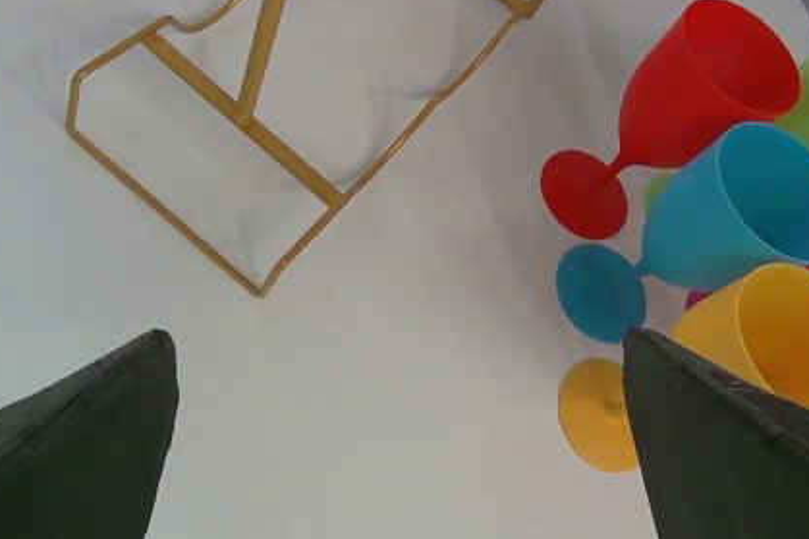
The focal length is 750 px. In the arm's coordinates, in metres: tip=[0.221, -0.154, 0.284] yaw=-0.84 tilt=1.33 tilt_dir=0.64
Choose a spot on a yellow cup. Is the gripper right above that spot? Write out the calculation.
Yellow cup: at (782, 331)
Going straight down, the gripper lands at: (209, 509)
Gap right in the image ≈ 0.275 m
Gap up in the image ≈ 0.087 m
Image right, in the arm's axes = (cos(yaw), sin(yaw)) = (cos(-0.84), sin(-0.84)) = (0.667, -0.745)
Image up, in the arm's axes = (-sin(yaw), cos(yaw)) = (0.745, 0.667)
Move = gap right · image right + gap up · image up = 0.275 · (0.667, -0.745) + 0.087 · (0.745, 0.667) = (0.248, -0.147) m
Goal = tip + move = (0.221, -0.154) + (0.248, -0.147) = (0.469, -0.301) m
Length of the move = √(0.248² + (-0.147)²) = 0.288 m
Lined up (within 0.02 m)? 0.288 ≥ 0.02, so no
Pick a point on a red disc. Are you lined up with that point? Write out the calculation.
Red disc: at (585, 201)
Going straight down, the gripper lands at: (209, 509)
Gap right in the image ≈ 0.250 m
Gap up in the image ≈ 0.227 m
Image right, in the arm's axes = (cos(yaw), sin(yaw)) = (cos(-0.84), sin(-0.84)) = (0.667, -0.745)
Image up, in the arm's axes = (-sin(yaw), cos(yaw)) = (0.745, 0.667)
Move = gap right · image right + gap up · image up = 0.250 · (0.667, -0.745) + 0.227 · (0.745, 0.667) = (0.336, -0.035) m
Goal = tip + move = (0.221, -0.154) + (0.336, -0.035) = (0.557, -0.189) m
Length of the move = √(0.336² + (-0.035)²) = 0.338 m
Lined up (within 0.02 m)? 0.338 ≥ 0.02, so no
